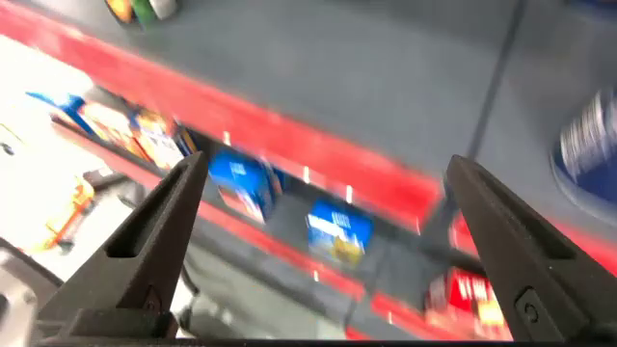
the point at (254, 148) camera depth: 26.4cm
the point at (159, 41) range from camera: 28.4cm
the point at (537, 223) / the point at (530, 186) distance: 14.2cm
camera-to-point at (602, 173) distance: 17.5cm
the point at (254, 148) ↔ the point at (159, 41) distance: 13.4cm
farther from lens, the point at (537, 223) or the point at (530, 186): the point at (530, 186)
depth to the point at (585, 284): 7.0cm
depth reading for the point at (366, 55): 26.6cm
